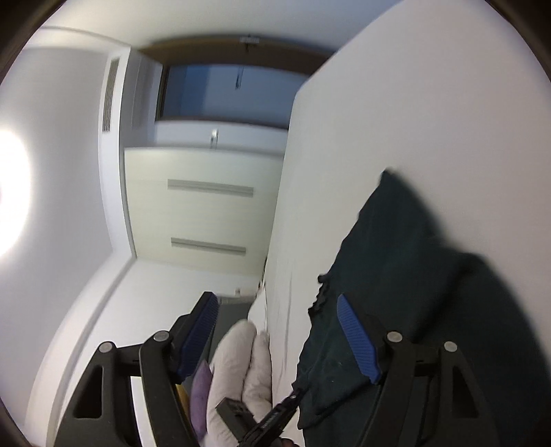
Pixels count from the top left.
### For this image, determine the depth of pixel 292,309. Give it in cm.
Around 66.8 centimetres.

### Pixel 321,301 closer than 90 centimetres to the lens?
Yes.

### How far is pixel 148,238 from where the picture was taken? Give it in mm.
Pixel 148,238 sits about 2535 millimetres away.

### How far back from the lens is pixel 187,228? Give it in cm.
Its depth is about 252.5 centimetres.

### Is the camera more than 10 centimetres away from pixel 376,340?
No.

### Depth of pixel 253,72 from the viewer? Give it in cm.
Estimated at 262.2 centimetres.

